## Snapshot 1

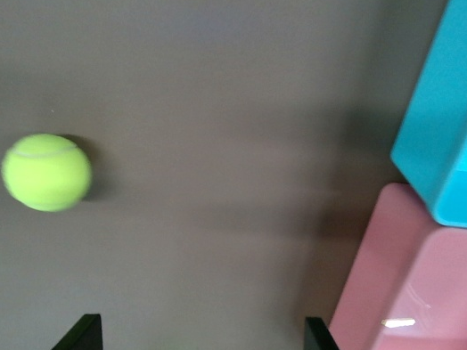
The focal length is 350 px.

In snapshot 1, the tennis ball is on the left.
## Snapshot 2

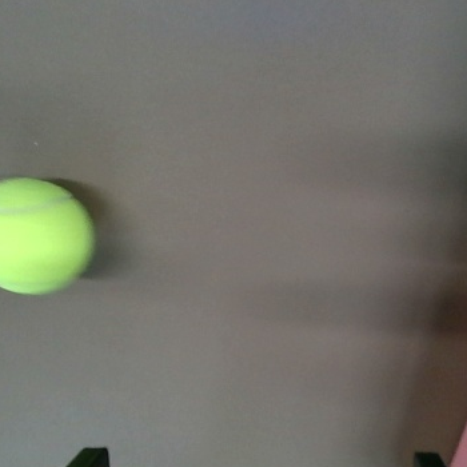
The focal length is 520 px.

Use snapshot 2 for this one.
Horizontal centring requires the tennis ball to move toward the right.
